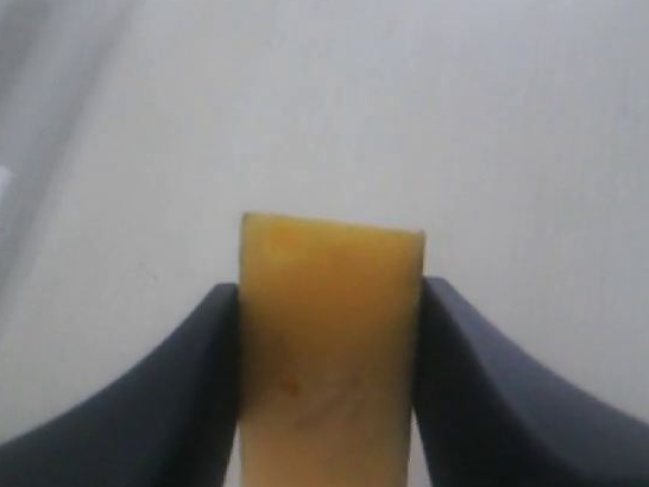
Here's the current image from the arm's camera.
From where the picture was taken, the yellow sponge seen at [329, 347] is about 10.6 cm away.
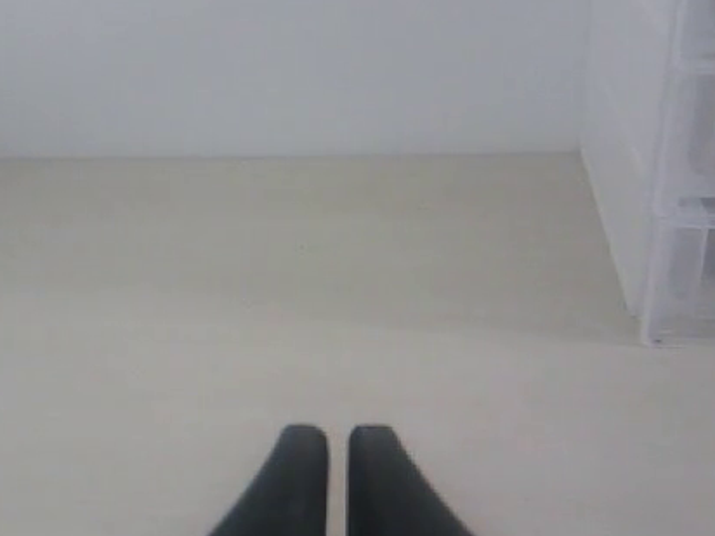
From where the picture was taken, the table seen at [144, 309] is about 49.5 cm away.
